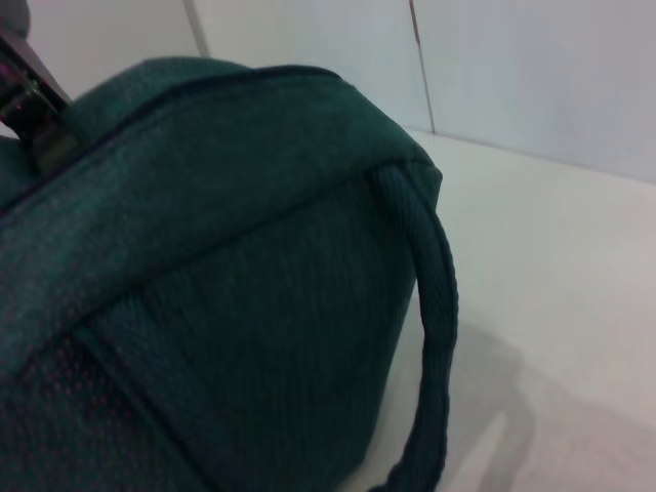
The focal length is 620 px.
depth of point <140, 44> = 53.1 inches
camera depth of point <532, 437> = 13.1 inches
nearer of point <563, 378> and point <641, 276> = point <563, 378>
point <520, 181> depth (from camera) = 22.8 inches
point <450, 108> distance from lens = 27.2 inches
